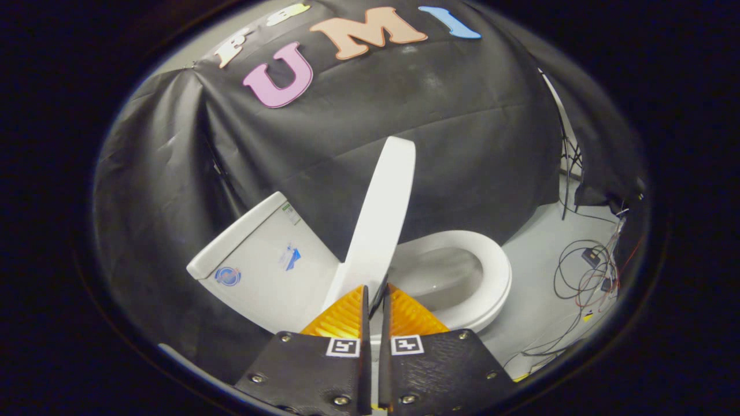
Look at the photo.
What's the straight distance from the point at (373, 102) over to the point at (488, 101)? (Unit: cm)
Going straight from the point at (373, 102) to the point at (488, 101) covers 42.0 centimetres.

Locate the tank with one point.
(260, 260)

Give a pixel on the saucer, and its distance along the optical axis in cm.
This photo doesn't show any saucer.

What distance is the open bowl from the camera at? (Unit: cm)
Along the camera's viewing axis, the open bowl is 47.0 centimetres out.

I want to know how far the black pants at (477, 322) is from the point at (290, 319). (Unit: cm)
I don't see any black pants in this image.

